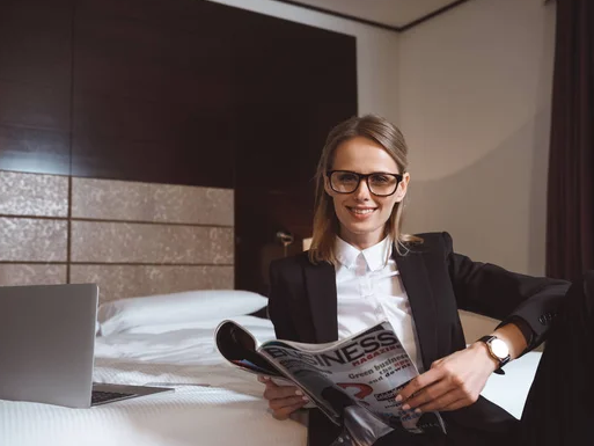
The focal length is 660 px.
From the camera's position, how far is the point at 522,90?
381cm

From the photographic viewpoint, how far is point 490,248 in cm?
399

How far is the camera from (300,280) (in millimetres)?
1365

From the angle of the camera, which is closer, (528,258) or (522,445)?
(522,445)

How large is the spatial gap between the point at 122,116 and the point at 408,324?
8.32ft

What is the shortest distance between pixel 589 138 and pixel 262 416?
267 centimetres

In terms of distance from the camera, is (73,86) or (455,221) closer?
(73,86)

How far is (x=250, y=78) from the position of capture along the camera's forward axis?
397 centimetres

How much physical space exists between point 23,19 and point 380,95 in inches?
93.2

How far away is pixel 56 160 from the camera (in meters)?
3.26

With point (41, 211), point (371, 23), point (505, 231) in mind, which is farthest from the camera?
point (371, 23)

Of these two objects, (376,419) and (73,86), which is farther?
(73,86)

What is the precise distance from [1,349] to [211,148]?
2.54m

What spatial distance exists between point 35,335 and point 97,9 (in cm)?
266

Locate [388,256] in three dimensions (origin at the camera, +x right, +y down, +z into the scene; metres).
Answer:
(0.20, 0.07, 1.42)

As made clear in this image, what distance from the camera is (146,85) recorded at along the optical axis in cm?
359

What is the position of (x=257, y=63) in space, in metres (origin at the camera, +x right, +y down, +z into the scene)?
(-0.24, -0.97, 4.01)

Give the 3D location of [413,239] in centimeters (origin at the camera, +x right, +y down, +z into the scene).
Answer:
(25, 4, 144)

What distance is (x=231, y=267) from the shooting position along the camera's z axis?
3.74m

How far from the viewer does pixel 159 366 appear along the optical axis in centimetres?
178

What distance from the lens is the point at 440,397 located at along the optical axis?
3.50ft

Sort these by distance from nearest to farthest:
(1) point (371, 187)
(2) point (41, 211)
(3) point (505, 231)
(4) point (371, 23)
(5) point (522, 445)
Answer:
(5) point (522, 445) → (1) point (371, 187) → (2) point (41, 211) → (3) point (505, 231) → (4) point (371, 23)

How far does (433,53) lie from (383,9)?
0.44 m
